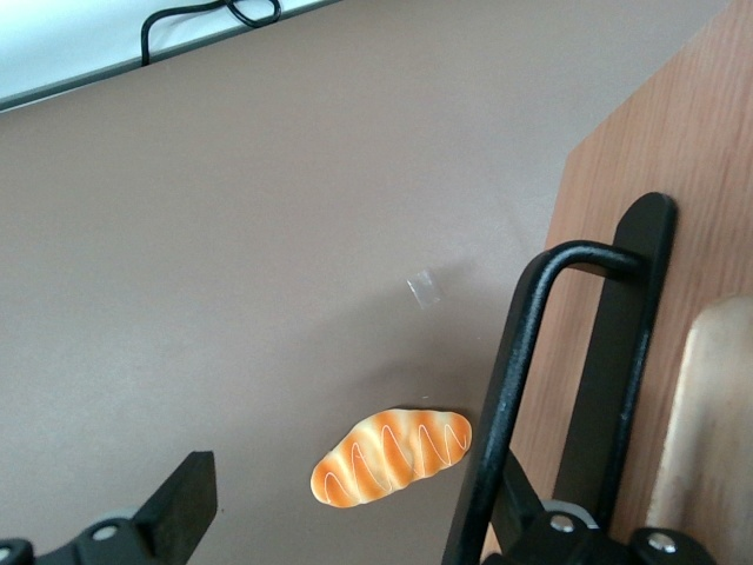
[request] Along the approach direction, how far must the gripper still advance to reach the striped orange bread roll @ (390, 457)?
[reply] 18 centimeters.
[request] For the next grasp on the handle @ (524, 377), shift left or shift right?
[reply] Right.
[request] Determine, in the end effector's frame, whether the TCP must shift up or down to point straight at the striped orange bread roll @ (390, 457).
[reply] Down.
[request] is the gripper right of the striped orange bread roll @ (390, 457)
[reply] No.
